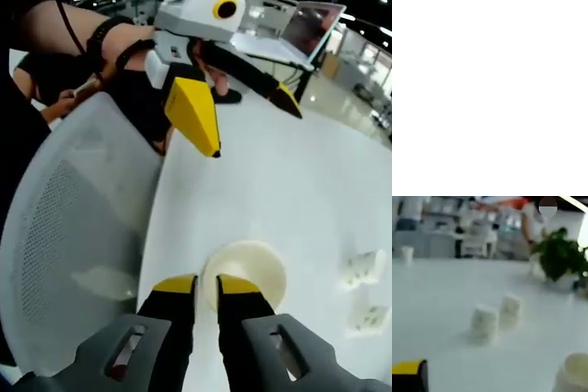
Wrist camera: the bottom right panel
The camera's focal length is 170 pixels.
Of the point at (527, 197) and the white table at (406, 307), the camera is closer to the white table at (406, 307).
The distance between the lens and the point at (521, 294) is 71.1 centimeters.
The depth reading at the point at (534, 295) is 72.7 centimeters.
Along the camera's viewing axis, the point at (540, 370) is 31.4 centimeters out.
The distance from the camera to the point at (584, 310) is 64.3 centimeters.
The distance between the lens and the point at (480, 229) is 297.8 centimeters.
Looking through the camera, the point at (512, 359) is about 34.3 centimeters away.
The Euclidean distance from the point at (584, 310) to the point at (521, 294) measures 28.0 centimeters.
